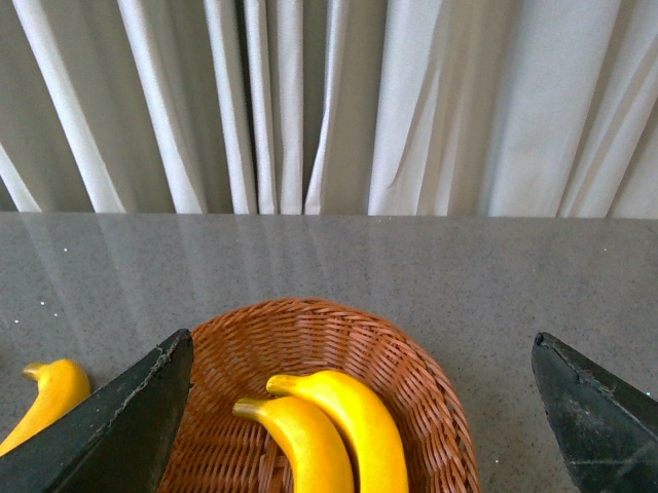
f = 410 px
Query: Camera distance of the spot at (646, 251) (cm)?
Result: Somewhere near 53.6 centimeters.
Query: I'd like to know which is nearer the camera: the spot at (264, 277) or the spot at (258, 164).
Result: The spot at (264, 277).
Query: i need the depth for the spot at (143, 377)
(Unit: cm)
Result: It's roughly 7.8 centimeters from the lens.
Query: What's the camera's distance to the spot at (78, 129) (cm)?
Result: I'd say 57.3 centimeters.
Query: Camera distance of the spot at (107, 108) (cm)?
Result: Roughly 58.4 centimeters from the viewpoint.
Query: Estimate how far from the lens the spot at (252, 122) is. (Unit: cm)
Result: The camera is 58.1 centimeters from the spot at (252, 122).
